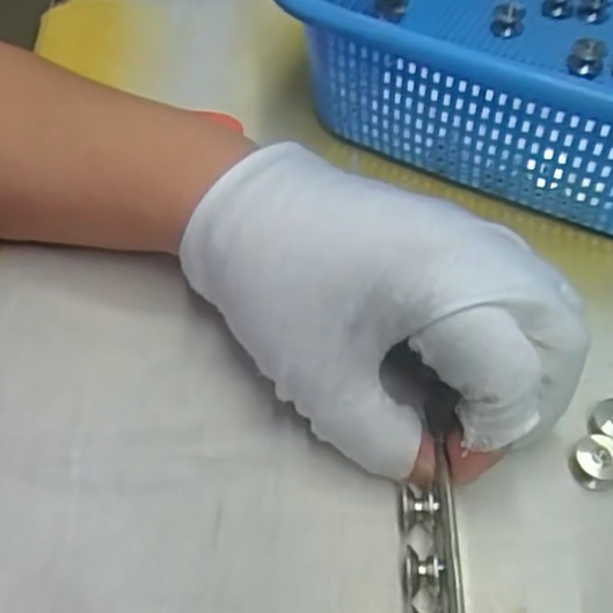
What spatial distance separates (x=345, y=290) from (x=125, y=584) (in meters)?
0.106

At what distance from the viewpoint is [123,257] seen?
28.7 cm

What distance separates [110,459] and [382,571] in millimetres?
92

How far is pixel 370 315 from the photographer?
0.669 ft

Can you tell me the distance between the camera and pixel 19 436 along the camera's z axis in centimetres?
24.0

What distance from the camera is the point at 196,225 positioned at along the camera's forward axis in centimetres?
22.7

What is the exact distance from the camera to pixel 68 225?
265mm

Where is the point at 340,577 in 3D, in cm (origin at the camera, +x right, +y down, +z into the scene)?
(1.0, 7.8, 21.3)

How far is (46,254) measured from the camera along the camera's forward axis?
0.961ft

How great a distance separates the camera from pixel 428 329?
0.199 m

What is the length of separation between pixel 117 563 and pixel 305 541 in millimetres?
56

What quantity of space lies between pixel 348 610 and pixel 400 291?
91 mm

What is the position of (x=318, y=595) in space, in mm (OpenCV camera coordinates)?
(3, 82, 210)

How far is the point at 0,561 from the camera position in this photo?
8.55 inches

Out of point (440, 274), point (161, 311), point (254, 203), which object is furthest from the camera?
point (161, 311)

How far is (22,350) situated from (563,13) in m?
0.286

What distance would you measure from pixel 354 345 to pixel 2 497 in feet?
0.395

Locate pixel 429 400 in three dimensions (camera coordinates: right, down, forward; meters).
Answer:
(0.041, 0.031, 0.249)

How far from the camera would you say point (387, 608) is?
20.8 cm

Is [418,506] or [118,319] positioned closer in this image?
[418,506]

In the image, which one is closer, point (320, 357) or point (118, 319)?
point (320, 357)

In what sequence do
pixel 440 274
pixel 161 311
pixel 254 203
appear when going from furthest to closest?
pixel 161 311 > pixel 254 203 > pixel 440 274

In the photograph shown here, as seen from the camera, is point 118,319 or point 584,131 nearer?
point 584,131
